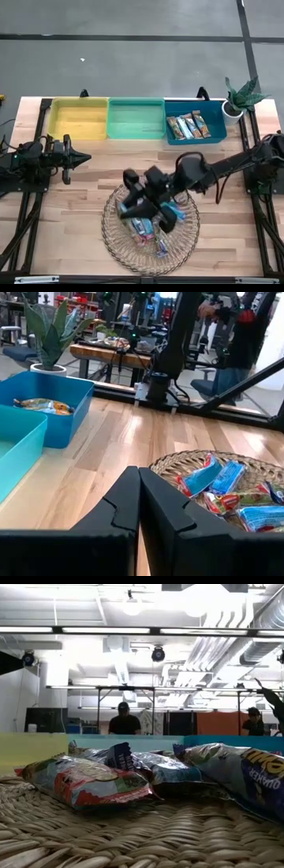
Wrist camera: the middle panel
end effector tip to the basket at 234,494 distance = 30.1 cm
